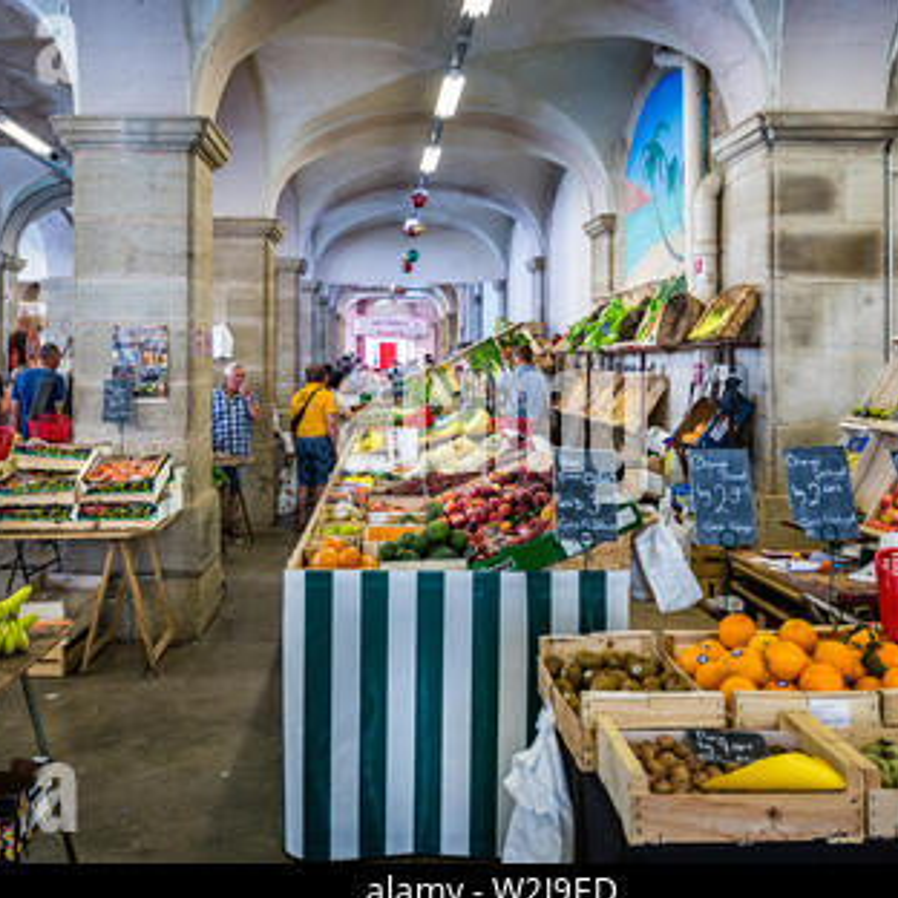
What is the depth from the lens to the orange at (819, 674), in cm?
239.3
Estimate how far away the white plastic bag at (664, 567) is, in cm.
376.4
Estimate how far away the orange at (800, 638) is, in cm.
272.9
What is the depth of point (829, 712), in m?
2.260
